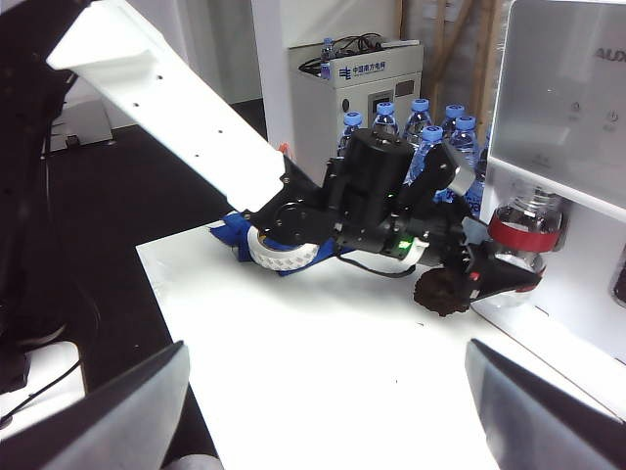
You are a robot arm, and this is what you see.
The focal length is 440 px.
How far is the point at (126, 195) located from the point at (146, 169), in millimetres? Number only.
338
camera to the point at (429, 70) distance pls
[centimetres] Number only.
239.4
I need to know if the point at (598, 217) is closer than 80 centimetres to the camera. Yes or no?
yes
